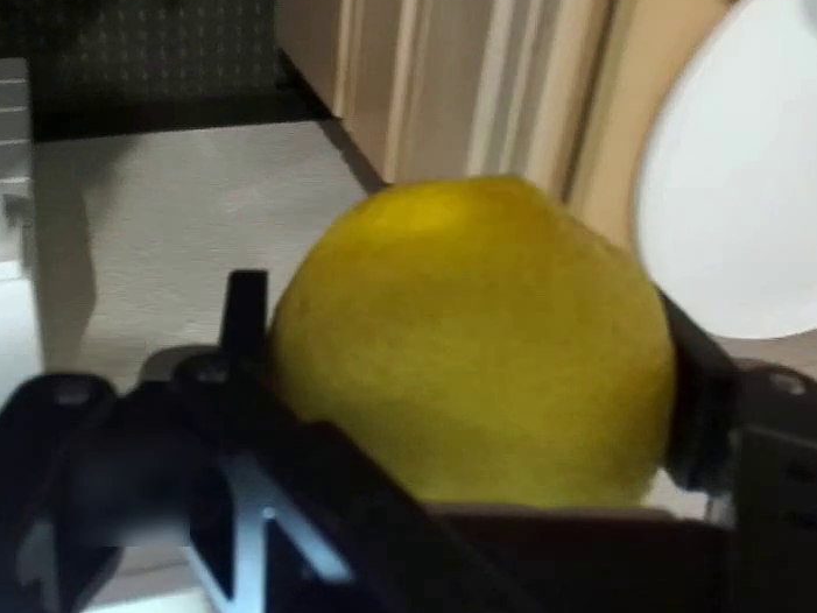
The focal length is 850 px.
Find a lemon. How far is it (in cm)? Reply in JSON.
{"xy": [467, 357], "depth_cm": 12.4}
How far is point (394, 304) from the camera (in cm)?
12.9
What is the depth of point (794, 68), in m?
0.46
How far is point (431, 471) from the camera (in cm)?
12.4
